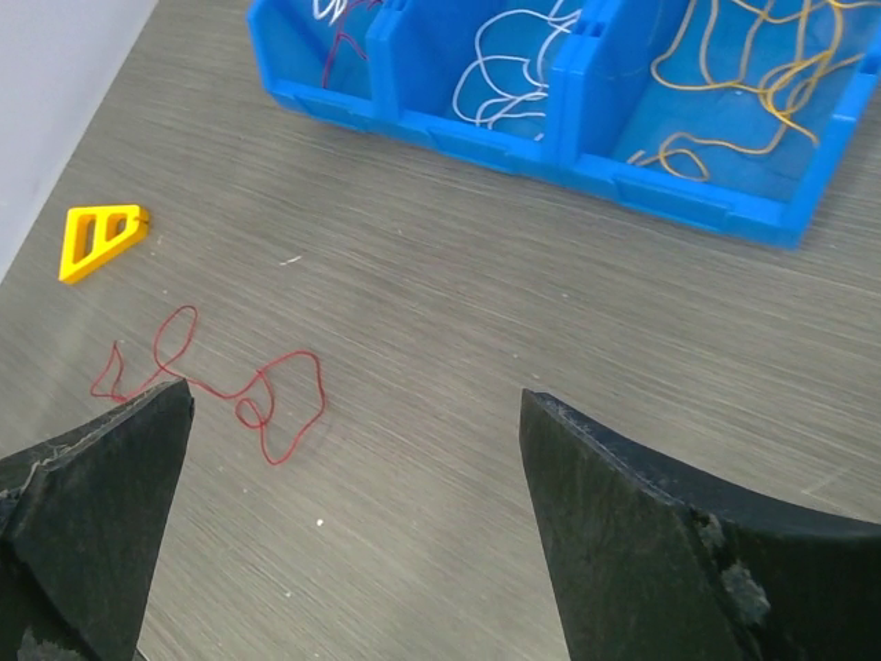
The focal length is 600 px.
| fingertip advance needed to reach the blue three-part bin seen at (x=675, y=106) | 32.8cm |
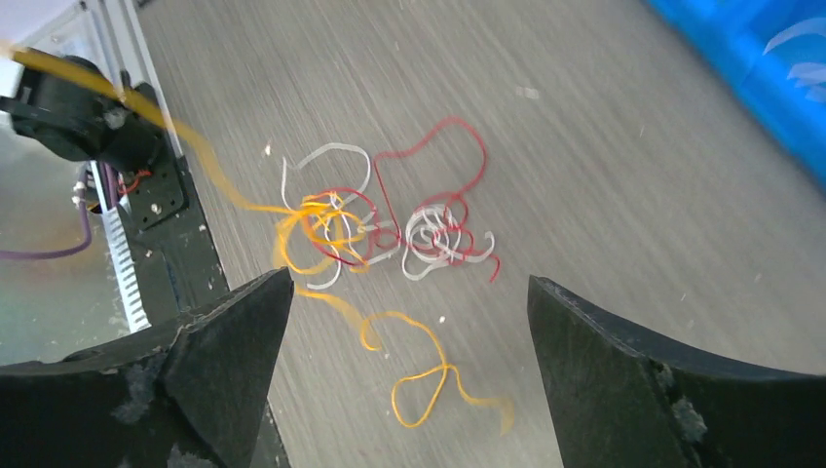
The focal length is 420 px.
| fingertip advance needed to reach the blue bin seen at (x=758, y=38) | 27.3cm |
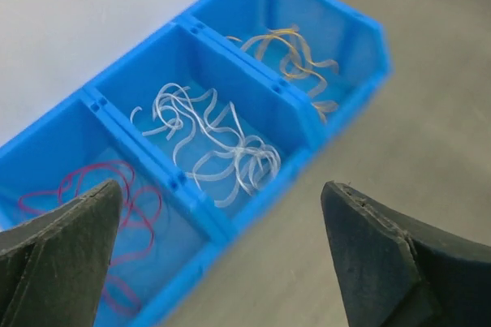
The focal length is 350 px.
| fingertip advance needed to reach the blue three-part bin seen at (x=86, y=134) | 21.0cm |
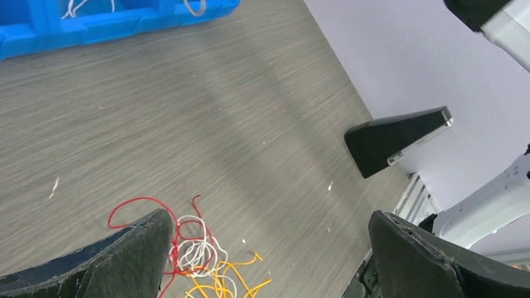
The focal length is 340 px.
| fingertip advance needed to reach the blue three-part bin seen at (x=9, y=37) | 22.3cm |
